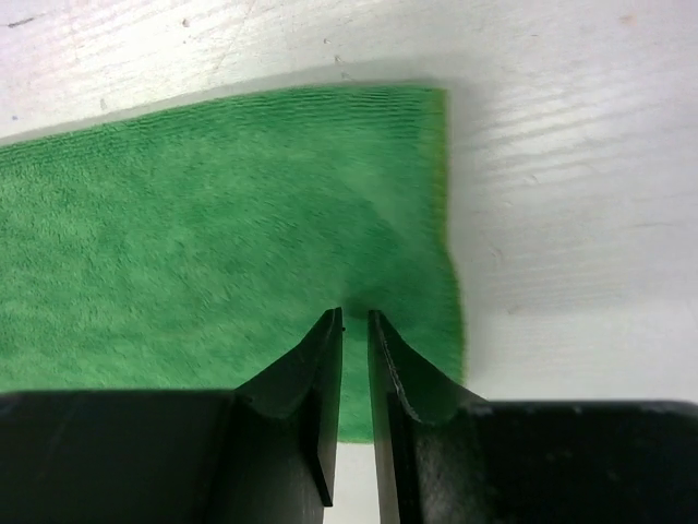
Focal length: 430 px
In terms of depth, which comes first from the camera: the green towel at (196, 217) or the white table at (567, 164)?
I'd say the white table.
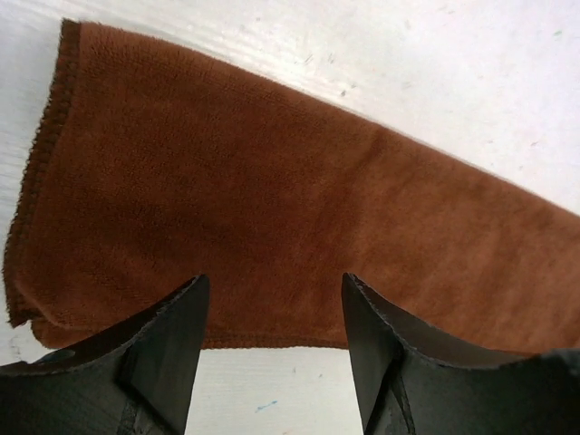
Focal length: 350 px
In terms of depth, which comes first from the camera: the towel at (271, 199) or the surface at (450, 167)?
I'd say the towel at (271, 199).
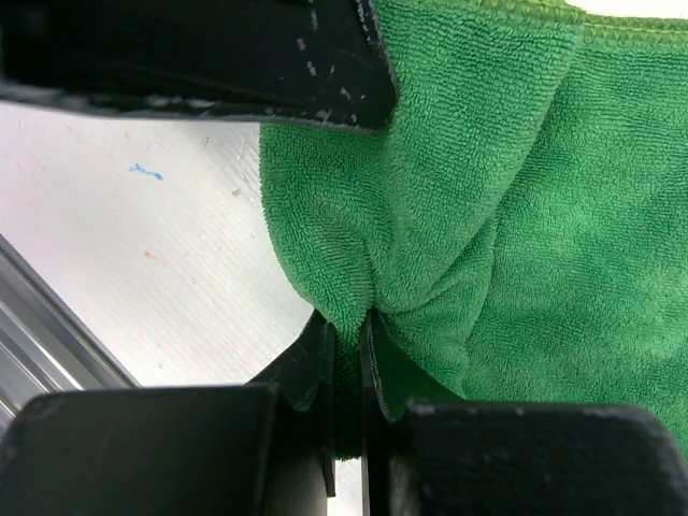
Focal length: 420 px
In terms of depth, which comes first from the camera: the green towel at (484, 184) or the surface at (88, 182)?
I'd say the green towel at (484, 184).
